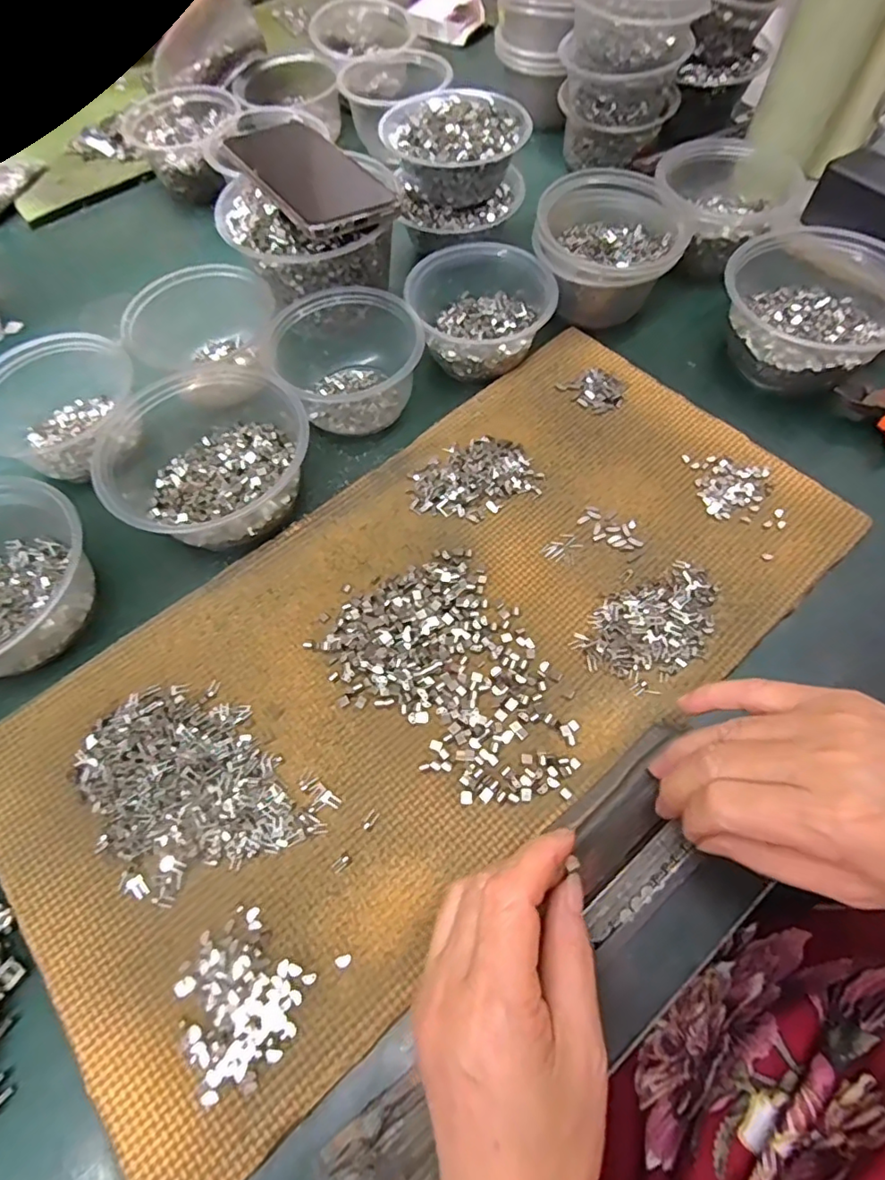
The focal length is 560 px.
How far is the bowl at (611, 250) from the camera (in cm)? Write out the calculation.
Opposite edges: (606, 168), (606, 329)
Physical size ≈ 13.2 cm
Size in the image = 329 - 168 = 161 px
Distance from the camera = focal length · physical size / size in the image = 560 · 13.2 / 161 = 45.9 cm
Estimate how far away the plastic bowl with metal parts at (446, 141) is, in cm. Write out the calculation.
Opposite edges: (378, 133), (532, 133)
Physical size ≈ 13.0 cm
Size in the image = 532 - 378 = 154 px
Distance from the camera = focal length · physical size / size in the image = 560 · 13.0 / 154 = 47.3 cm
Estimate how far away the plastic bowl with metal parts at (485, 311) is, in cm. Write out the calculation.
Opposite edges: (403, 296), (558, 296)
Physical size ≈ 12.5 cm
Size in the image = 558 - 403 = 155 px
Distance from the camera = focal length · physical size / size in the image = 560 · 12.5 / 155 = 45.2 cm
